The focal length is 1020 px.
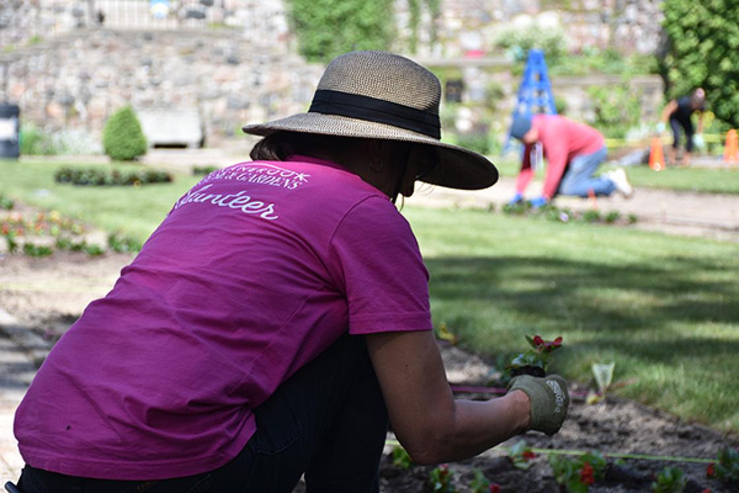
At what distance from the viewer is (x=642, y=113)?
22.0 meters

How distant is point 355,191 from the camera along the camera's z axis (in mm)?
2041

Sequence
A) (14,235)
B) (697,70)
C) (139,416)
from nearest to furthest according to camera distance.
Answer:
(139,416) < (14,235) < (697,70)

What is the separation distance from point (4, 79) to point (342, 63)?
21406 mm

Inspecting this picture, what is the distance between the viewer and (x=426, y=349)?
199 centimetres

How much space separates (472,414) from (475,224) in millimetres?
7358

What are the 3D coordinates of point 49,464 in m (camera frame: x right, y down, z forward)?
(-0.58, 0.40, 1.85)

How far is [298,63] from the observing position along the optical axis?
23.2m

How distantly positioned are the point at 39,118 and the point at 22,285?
16845mm

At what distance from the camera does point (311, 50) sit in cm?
2767

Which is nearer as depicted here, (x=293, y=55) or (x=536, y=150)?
(x=536, y=150)

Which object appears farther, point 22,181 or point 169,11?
point 169,11

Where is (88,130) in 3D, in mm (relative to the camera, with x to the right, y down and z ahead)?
(-6086, -2518, 22062)

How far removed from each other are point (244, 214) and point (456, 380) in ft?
7.44

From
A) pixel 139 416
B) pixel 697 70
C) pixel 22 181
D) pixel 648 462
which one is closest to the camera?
pixel 139 416

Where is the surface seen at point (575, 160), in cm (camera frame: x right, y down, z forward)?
(239, -101, 1184)

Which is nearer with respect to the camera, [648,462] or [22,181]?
[648,462]

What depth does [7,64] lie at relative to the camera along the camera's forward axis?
71.9 ft

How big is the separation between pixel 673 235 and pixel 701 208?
252 centimetres

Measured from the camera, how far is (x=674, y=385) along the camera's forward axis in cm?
376

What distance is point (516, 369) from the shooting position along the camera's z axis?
100 inches

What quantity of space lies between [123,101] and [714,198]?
47.4 ft

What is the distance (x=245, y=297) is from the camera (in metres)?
1.92
